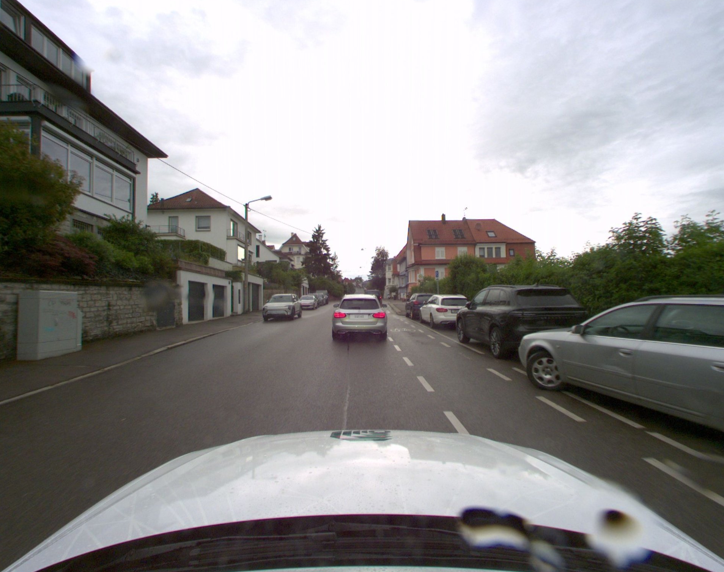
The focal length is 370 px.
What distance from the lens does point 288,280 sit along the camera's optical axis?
45937 millimetres

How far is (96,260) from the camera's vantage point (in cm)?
1214

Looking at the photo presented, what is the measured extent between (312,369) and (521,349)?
154 inches

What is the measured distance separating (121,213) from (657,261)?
842 inches

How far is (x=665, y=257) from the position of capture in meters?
8.88

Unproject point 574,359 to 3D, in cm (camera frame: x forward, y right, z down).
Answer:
(505, 289, 99)

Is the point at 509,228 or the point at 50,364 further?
the point at 509,228

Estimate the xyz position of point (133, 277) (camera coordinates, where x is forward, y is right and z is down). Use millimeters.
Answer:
(14215, -8917, -323)

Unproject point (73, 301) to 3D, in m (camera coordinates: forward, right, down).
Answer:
(9.85, -7.83, 0.42)

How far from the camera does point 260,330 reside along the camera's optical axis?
1590cm

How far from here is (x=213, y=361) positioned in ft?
28.9

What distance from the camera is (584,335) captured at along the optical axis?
5.00 metres

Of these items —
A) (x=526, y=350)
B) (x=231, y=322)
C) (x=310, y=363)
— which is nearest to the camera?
(x=526, y=350)

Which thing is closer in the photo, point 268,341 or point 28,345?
point 28,345

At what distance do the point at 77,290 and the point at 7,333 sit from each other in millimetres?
2519

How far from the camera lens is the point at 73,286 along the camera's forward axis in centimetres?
1070

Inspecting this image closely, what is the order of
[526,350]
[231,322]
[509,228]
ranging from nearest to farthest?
[526,350] < [231,322] < [509,228]

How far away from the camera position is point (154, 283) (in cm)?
1534

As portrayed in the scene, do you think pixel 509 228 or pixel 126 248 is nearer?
pixel 126 248

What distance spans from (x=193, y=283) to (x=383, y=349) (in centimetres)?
1392

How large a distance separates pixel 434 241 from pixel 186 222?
112 feet

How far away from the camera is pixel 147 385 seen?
6.54 m

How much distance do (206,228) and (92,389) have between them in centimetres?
3777
